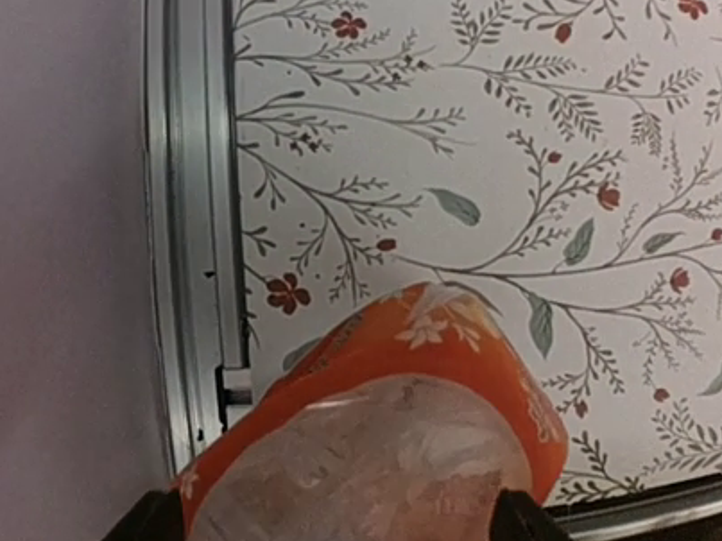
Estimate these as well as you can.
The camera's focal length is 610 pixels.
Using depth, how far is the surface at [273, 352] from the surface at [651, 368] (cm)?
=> Estimated: 18.0 cm.
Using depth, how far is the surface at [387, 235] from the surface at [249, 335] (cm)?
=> Estimated: 7.6 cm.
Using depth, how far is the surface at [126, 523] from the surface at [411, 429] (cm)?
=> Estimated: 5.7 cm.
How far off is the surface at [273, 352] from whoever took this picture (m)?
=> Its depth is about 0.269 m.
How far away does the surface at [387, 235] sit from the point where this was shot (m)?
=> Its depth is about 0.266 m.
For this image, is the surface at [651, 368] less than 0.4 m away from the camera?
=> Yes
